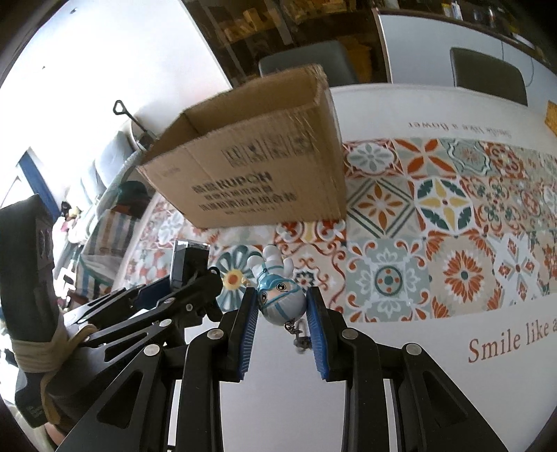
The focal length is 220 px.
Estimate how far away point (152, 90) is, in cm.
125.0
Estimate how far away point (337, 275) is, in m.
0.222
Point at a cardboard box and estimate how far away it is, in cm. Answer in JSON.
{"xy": [254, 154], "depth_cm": 18.4}
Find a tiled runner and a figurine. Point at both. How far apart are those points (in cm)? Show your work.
Tiled runner: at (447, 229), depth ~ 19.7 cm
Figurine: at (281, 297), depth ~ 10.9 cm
Offset in the image plane ~ 20.0 cm
Depth offset = 19.7 - 10.9 = 8.8 cm
Total distance = sqrt(offset in the image plane**2 + depth offset**2) = sqrt(20.0**2 + 8.8**2) = 21.9 cm
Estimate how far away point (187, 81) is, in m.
1.211
